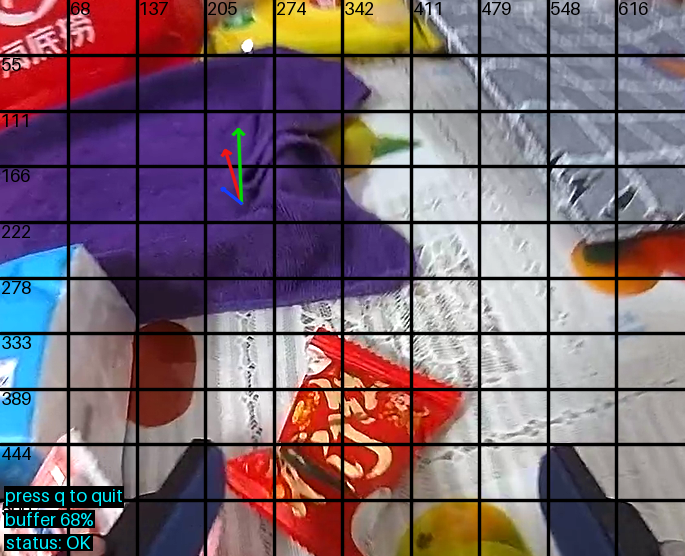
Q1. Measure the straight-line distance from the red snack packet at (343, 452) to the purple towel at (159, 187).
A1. 20.6cm

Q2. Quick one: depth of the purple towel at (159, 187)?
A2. 28.0cm

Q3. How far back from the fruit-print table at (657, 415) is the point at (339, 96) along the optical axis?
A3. 14.5cm

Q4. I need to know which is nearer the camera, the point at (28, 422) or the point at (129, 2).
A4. the point at (28, 422)

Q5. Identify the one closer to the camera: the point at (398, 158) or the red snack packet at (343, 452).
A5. the red snack packet at (343, 452)

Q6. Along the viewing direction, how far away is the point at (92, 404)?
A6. 15.7cm

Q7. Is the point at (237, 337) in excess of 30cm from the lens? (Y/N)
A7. N

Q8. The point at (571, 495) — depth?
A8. 8.4cm

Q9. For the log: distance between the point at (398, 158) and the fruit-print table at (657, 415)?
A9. 18.2cm

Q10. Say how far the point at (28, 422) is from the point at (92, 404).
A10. 3.6cm

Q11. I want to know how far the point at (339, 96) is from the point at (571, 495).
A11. 26.3cm

